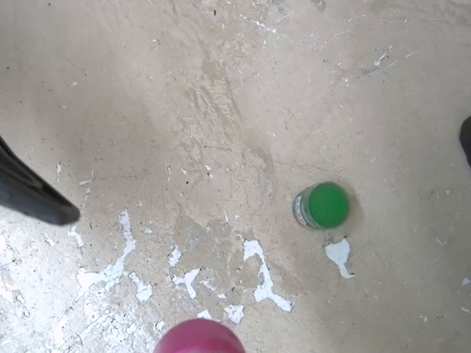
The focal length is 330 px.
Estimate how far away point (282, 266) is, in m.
0.274
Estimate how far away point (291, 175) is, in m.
0.285
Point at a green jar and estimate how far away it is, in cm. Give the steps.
Pixel: (323, 205)
Edge pixels: (292, 205), (349, 205)
Size in pixels = 349 − 292 = 57 px
Real size ≈ 4.1 cm
Depth = focal length × real size / size in pixels = 330 × 4.1 / 57 = 23.7 cm
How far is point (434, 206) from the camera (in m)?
0.290
